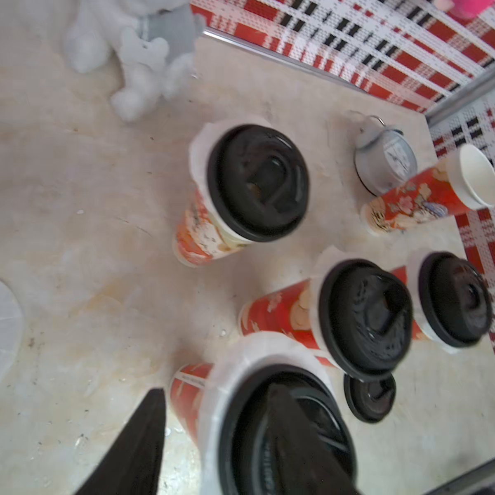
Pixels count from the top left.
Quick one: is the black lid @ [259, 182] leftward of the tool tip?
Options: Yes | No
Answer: No
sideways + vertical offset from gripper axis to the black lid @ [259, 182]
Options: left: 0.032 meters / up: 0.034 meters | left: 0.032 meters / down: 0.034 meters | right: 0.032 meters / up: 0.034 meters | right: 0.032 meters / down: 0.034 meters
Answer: right: 0.032 meters / up: 0.034 meters
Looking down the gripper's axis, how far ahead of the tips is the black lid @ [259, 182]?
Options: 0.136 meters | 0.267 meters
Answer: 0.136 meters
